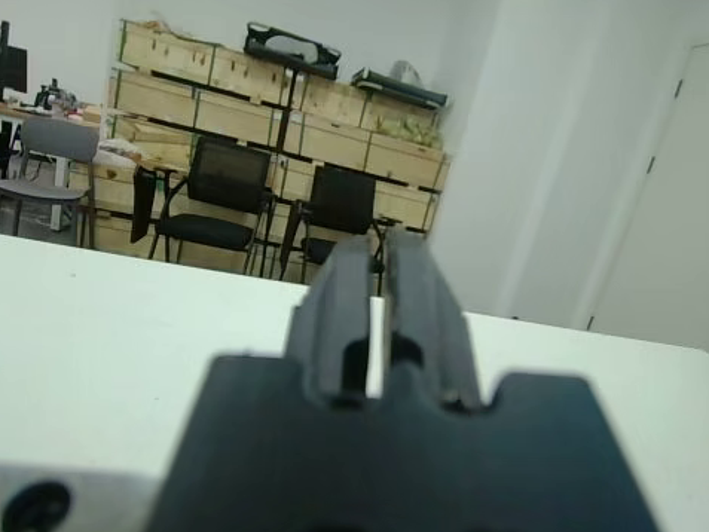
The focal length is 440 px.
Estimate the distance between the camera and the spot at (269, 263). Tell me briefly.
It's about 2.97 m away.
What distance separates the spot at (706, 63) from the spot at (523, 300)? Tell me briefly.
Roughly 1.63 m in a straight line.
Estimate the distance that separates the spot at (589, 259) and the spot at (269, 263). Tell me briefly.
It comes to 2.10 m.
Tell me how far into the scene the spot at (706, 63) sits, measured from the camera. Tell me briefly.
Estimated at 2.28 m.
